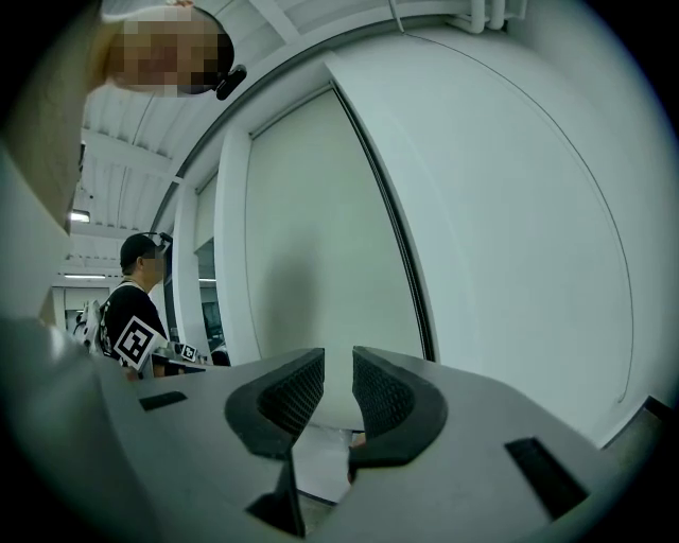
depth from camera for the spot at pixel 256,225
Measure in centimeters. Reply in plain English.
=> The camera is separated from the spot at pixel 256,225 by 84.9 cm.
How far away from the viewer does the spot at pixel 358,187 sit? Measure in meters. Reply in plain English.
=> Looking through the camera, the spot at pixel 358,187 is about 0.627 m away.
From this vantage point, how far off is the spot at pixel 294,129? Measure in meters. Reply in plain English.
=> From where the picture was taken, the spot at pixel 294,129 is about 0.840 m away.
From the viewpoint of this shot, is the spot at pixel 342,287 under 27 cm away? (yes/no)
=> No
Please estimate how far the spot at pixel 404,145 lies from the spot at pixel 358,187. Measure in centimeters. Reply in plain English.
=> The vector from the spot at pixel 404,145 to the spot at pixel 358,187 has a length of 26.6 cm.
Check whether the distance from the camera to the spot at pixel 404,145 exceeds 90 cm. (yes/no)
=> No
